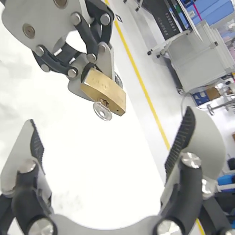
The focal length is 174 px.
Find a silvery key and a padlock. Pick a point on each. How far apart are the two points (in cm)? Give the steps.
Silvery key: pixel (102, 110), depth: about 17.3 cm
Padlock: pixel (103, 92), depth: about 16.0 cm
Difference across the image: about 1.6 cm
Depth difference = 17.3 - 16.0 = 1.3 cm
Straight-line distance = sqrt(difference across the image^2 + depth difference^2) = sqrt(1.6^2 + 1.3^2) = 2.1 cm
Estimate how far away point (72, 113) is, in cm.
36.5
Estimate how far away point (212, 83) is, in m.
3.076
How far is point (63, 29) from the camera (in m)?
0.143
